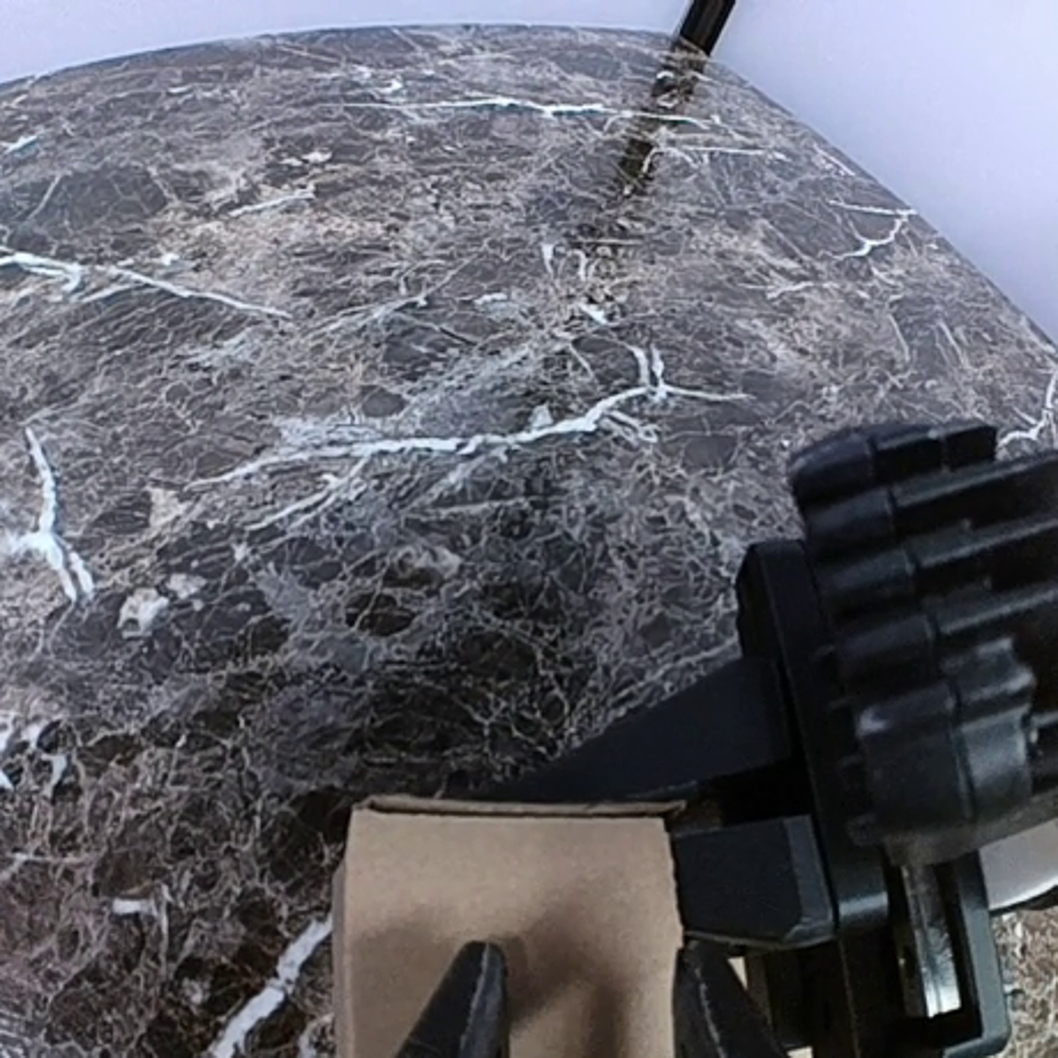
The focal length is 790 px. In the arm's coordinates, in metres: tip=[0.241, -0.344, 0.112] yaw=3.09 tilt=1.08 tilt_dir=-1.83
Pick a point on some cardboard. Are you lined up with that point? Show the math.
Cardboard: at (568, 886)
Spot straight below the gripper: (569, 983)
Offset right in the picture ≈ 0.000 m
Offset up in the picture ≈ 0.015 m
Picture right, in the arm's axes = (cos(yaw), sin(yaw)) = (cos(3.09), sin(3.09)) = (-0.999, 0.052)
Picture up, in the arm's axes = (-sin(yaw), cos(yaw)) = (-0.052, -0.999)
Move = offset right * picture right + offset up * picture up = 0.000 * (-0.999, 0.052) + 0.015 * (-0.052, -0.999) = (-0.001, -0.015) m
New position = tip + move = (0.241, -0.344) + (-0.001, -0.015) = (0.240, -0.359) m
Distance to move = sqrt((-0.001)^2 + (-0.015)^2) = 0.015 m
Lined up (within 0.02 m)? 0.015 < 0.02, so yes
